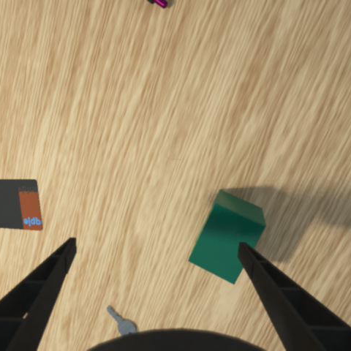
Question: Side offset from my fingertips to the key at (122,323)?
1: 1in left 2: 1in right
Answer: 1: 1in left

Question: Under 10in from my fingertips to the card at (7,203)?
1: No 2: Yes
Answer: 2: Yes

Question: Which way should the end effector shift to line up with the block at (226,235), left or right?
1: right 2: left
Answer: 1: right

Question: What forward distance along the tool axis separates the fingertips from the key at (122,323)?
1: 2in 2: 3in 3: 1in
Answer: 2: 3in

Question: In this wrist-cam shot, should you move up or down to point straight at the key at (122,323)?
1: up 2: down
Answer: 2: down

